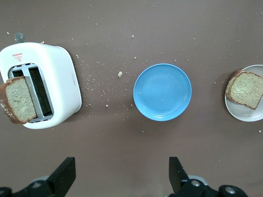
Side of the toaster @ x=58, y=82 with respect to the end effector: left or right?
Left.
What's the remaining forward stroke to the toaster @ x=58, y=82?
252 millimetres.
